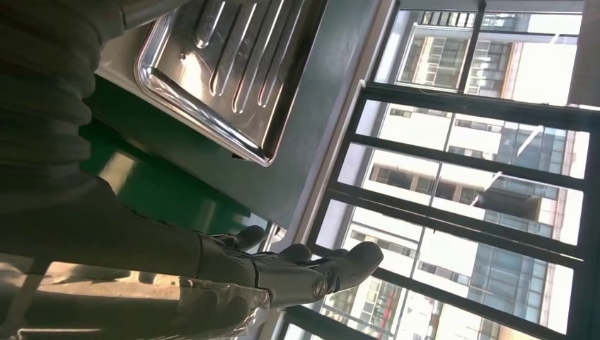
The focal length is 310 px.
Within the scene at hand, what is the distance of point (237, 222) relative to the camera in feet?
1.569

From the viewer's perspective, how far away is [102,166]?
0.919ft

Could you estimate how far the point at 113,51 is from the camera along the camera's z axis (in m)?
0.204

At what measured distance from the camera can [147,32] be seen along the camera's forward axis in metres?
0.215
